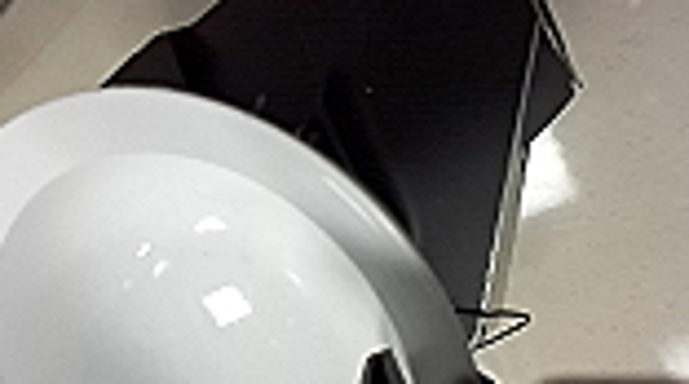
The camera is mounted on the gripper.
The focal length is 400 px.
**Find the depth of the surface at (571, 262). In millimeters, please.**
roughly 674mm

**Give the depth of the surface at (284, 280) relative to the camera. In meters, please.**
roughly 0.163m

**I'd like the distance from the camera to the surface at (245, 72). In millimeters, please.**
roughly 554mm

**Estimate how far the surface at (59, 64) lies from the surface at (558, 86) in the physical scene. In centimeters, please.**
roughly 121.6cm

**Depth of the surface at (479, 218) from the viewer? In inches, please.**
roughly 15.5in

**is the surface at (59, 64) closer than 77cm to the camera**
no

